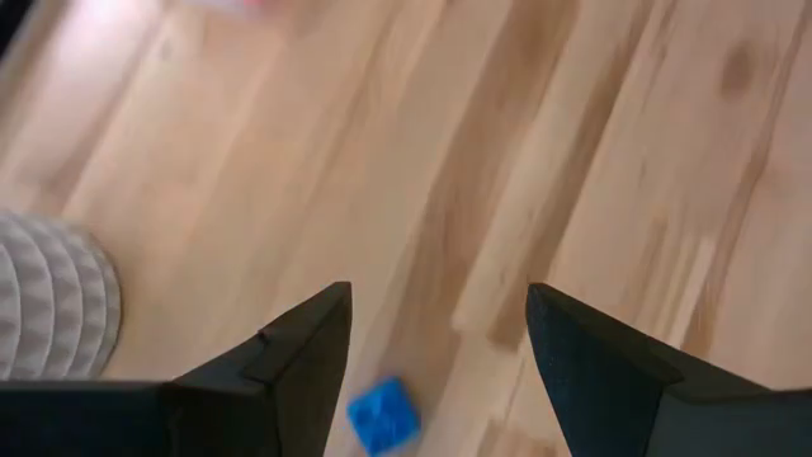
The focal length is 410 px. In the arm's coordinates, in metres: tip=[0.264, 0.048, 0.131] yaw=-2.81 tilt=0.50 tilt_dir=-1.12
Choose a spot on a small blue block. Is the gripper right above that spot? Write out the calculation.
Small blue block: pixel (382, 413)
Where the gripper would land: (441, 298)
Error right in the picture: about -0.033 m
Error up in the picture: about -0.062 m
Picture right, in the arm's axes = (cos(yaw), sin(yaw)) = (cos(-2.81), sin(-2.81)) = (-0.946, -0.326)
Picture up, in the arm's axes = (-sin(yaw), cos(yaw)) = (0.326, -0.946)
Move = error right * picture right + error up * picture up = -0.033 * (-0.946, -0.326) + (-0.062) * (0.326, -0.946) = (0.011, 0.069) m
Target = tip + move = (0.264, 0.048) + (0.011, 0.069) = (0.275, 0.117) m
Length of the move = sqrt(0.011^2 + 0.069^2) = 0.070 m
Lined up (within 0.02 m)? 0.070 >= 0.02, so no
